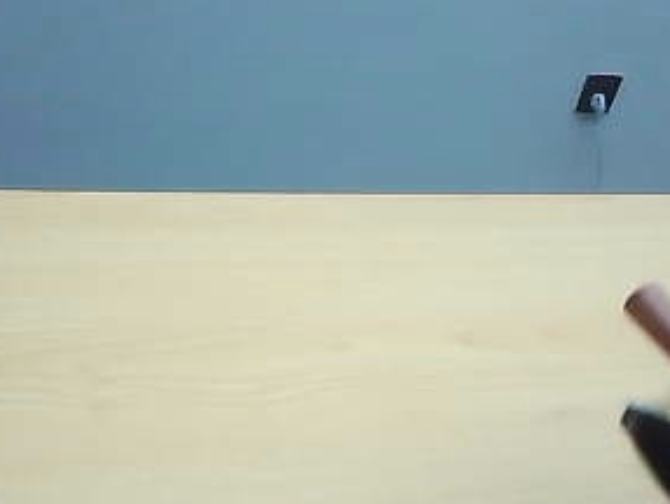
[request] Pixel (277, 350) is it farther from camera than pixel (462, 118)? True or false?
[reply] false
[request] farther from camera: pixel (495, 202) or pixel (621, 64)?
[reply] pixel (621, 64)
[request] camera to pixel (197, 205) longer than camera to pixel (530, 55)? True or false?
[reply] false
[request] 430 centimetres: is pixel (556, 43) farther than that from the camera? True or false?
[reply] false
